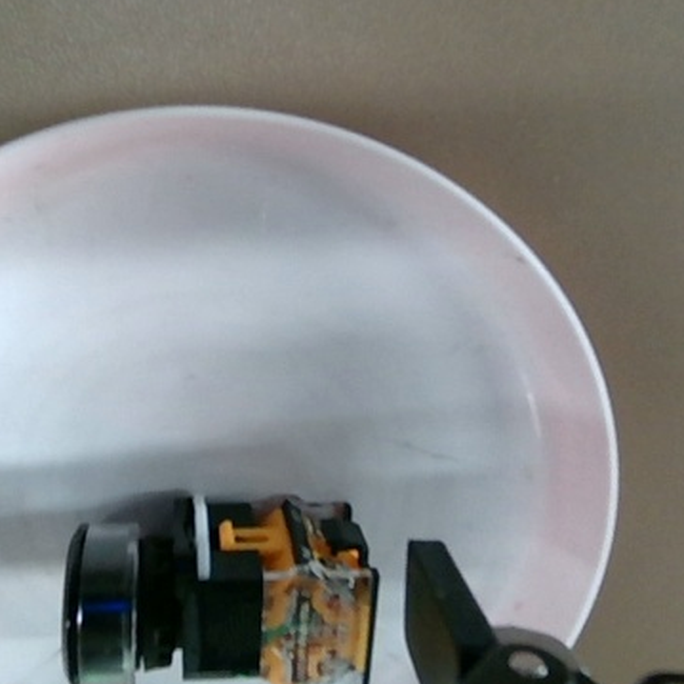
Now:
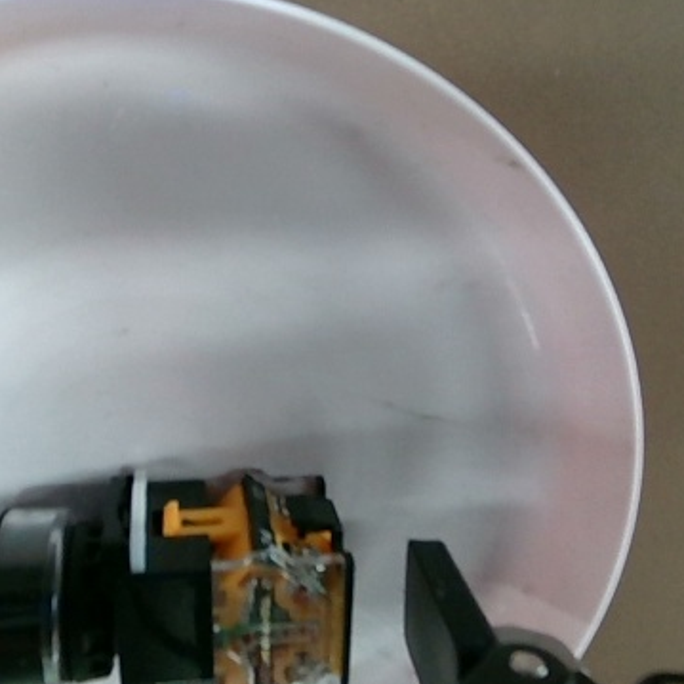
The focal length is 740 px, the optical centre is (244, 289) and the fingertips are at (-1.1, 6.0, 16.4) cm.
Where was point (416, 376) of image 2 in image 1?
[430, 422]
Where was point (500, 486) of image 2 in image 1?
[498, 515]
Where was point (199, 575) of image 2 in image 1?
[252, 583]
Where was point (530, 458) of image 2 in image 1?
[524, 492]
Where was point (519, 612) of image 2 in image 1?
[518, 615]
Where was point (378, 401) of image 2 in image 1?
[398, 441]
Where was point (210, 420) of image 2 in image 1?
[257, 452]
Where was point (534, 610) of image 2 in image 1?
[532, 613]
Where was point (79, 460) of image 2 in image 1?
[145, 482]
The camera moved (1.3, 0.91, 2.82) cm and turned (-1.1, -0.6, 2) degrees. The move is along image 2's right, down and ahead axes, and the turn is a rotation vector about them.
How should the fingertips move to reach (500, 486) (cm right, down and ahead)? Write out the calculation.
Match in image 1: (498, 515)
Lens distortion: small
Without the rotation = (498, 515) rotated by (1.1, 0.6, -2) degrees = (513, 491)
Parallax in x = 513 − 500 = 13 px
Pixels from centre = 513 − 244 = 269 px
Depth = (focal length × move right − pixels from centre × move ahead) ÷ parallax = (740 × 1.3 − 269 × 2.82) ÷ 13 = (962 − 758.58) ÷ 13 = 203.42 ÷ 13 = 15.6 cm
Right of the camera = (x − centre x) × depth ÷ focal length = (500 − 244) × 15.6 ÷ 740 = 5.4 cm
Down from the camera = (y − centre y) × depth ÷ focal length = (486 − 289) × 15.6 ÷ 740 = 4.2 cm
Offset = (right, down, depth) − fingertips = (5.4, 4.2, 15.6) − (-1.1, 6.0, 16.4) = (6.5, -1.8, -0.8) cm
Between the fingers? no
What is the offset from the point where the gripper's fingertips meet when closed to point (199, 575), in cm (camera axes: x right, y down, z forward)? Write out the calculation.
Match in image 1: (252, 583)
Lens distortion: small
Without the rotation = (252, 583) rotated by (1.1, 0.6, -2) degrees = (270, 566)
Parallax in x = 270 − 199 = 71 px
Pixels from centre = 270 − 244 = 26 px
Depth = (focal length × move right − pixels from centre × move ahead) ÷ parallax = (740 × 1.3 − 26 × 2.82) ÷ 71 = (962 − 73.32) ÷ 71 = 888.68 ÷ 71 = 12.5 cm
Right of the camera = (x − centre x) × depth ÷ focal length = (199 − 244) × 12.5 ÷ 740 = -0.8 cm
Down from the camera = (y − centre y) × depth ÷ focal length = (575 − 289) × 12.5 ÷ 740 = 4.8 cm
Offset = (right, down, depth) − fingertips = (-0.8, 4.8, 12.5) − (-1.1, 6.0, 16.4) = (0.3, -1.2, -3.9) cm
Between the fingers? maybe
